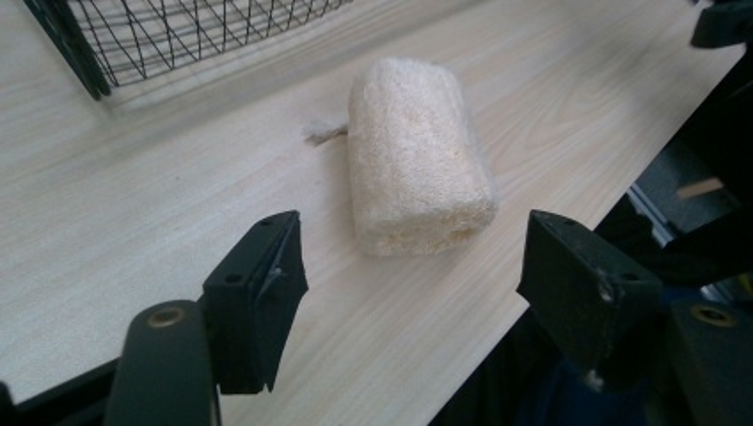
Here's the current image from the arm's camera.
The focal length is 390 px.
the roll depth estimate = 15.2cm
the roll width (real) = 5.7cm
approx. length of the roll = 9.1cm
